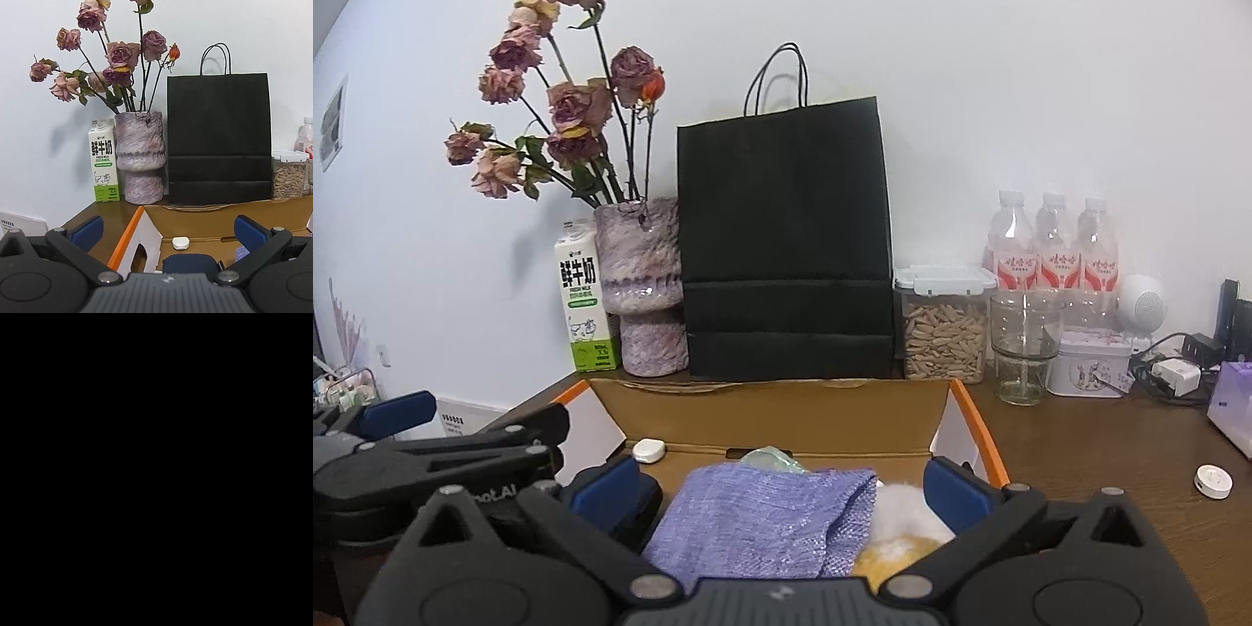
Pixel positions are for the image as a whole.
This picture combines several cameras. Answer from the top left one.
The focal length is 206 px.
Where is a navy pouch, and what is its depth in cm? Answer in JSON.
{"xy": [190, 262], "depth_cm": 23.3}
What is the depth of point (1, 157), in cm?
75.8
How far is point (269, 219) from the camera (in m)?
0.327
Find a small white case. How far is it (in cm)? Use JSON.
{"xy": [181, 243], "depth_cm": 32.0}
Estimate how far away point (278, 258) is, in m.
0.074
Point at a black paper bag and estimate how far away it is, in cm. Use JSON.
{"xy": [219, 138], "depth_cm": 47.8}
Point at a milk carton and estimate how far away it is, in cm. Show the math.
Location: (103, 161)
Edge pixels: (100, 119), (107, 201)
Span in the image = √((107 - 100)² + (201 - 119)²) = 82 px
Actual span ≈ 23.7 cm
Depth = focal length · actual span / span in the image = 206 · 23.7 / 82 = 59.5 cm
